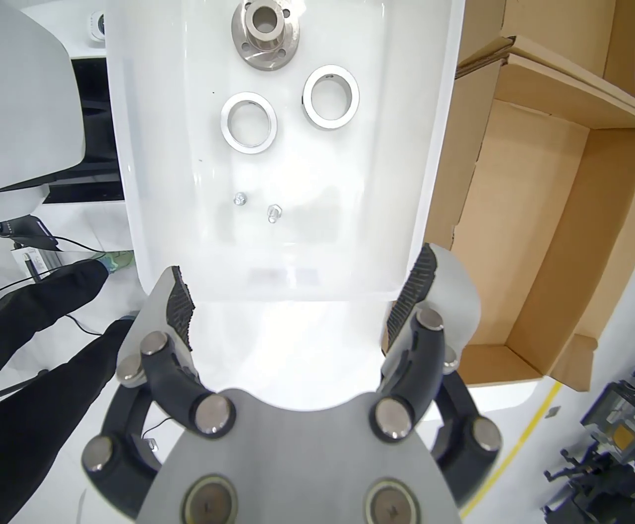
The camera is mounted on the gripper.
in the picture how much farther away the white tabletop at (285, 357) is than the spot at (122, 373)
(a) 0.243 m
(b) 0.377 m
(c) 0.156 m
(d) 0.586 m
a
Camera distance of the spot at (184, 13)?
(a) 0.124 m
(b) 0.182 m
b
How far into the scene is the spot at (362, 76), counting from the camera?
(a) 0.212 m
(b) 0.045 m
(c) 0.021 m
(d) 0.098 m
a
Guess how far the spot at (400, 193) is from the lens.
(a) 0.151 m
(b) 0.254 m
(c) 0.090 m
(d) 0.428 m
b
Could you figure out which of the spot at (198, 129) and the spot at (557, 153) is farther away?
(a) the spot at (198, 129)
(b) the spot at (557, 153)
b
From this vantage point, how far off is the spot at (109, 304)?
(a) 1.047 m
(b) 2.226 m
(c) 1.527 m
a
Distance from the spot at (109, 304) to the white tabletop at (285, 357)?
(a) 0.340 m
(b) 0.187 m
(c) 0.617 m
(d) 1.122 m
d
